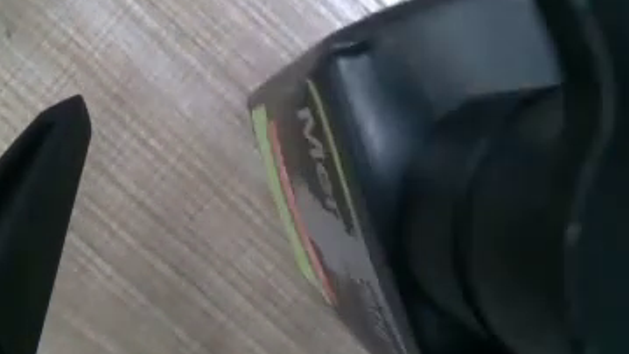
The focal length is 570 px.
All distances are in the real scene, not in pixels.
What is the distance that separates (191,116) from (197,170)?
0.016 metres

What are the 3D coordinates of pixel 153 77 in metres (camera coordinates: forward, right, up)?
(0.155, -0.045, 0.028)

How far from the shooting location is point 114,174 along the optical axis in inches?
6.25

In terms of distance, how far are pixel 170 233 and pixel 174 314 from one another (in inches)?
0.97

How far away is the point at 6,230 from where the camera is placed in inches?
3.21

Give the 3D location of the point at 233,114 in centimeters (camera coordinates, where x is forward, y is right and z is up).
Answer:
(15.9, -2.3, 1.8)

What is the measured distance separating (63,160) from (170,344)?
0.086 metres

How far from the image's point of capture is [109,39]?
0.152 meters

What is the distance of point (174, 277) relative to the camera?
0.546 feet

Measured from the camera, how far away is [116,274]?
6.47 inches

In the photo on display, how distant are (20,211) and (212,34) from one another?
8.4 cm

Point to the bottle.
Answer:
[407,181]

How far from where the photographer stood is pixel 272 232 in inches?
6.58

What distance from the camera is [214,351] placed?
172 mm

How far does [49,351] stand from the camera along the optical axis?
0.546 ft
